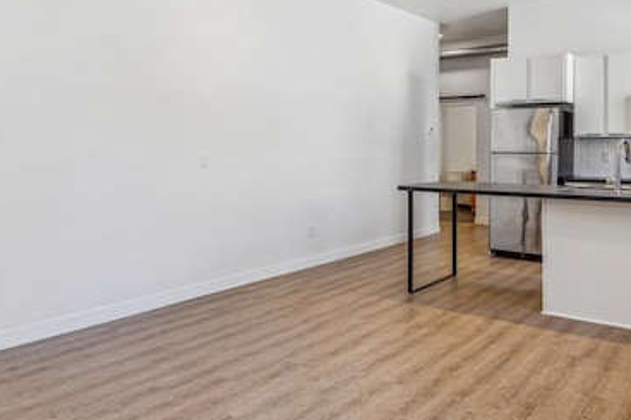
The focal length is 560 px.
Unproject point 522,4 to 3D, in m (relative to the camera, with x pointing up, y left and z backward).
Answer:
(2.39, -2.40, -6.02)

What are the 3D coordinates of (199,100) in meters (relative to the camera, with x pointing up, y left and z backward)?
(0.89, 0.91, -4.54)

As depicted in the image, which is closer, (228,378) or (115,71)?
(228,378)

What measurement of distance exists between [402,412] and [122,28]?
3147 mm

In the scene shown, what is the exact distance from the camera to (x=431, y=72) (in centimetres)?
726

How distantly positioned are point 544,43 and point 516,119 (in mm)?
994

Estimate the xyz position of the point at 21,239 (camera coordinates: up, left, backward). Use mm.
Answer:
(-154, 1744, -3664)

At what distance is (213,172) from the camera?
471 centimetres

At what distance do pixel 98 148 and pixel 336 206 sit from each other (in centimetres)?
263

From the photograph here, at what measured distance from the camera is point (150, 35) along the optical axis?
13.7ft

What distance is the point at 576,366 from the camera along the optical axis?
3.00m

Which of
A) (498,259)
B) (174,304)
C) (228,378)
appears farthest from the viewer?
(498,259)

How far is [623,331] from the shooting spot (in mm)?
3516

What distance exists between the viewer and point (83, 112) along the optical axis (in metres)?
3.86

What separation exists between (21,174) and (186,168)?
3.84 ft

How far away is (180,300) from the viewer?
14.9ft

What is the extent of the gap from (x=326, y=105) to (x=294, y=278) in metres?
1.79

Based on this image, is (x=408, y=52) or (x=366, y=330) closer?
(x=366, y=330)

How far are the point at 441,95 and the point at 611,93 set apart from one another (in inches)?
159

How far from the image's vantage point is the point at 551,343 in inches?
132

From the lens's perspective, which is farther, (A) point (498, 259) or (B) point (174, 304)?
(A) point (498, 259)

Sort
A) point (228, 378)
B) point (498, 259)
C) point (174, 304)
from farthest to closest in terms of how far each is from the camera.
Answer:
point (498, 259) → point (174, 304) → point (228, 378)

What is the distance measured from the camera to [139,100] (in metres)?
4.17
